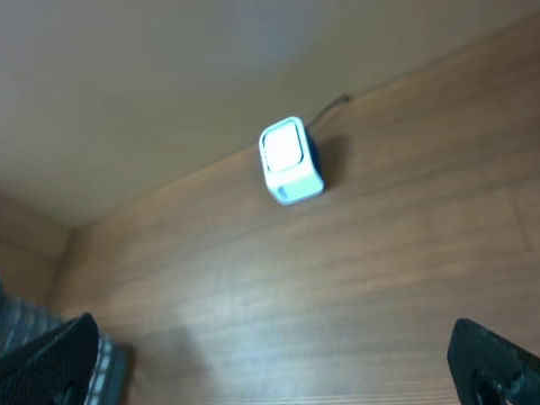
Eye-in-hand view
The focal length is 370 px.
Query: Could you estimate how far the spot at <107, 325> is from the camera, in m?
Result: 0.788 meters
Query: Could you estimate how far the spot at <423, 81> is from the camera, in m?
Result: 0.629 meters
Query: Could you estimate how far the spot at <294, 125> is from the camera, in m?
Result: 0.629 meters
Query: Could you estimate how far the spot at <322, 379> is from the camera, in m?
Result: 0.477 meters
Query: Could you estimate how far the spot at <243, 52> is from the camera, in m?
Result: 0.627 meters
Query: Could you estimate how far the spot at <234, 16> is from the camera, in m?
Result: 0.575 meters
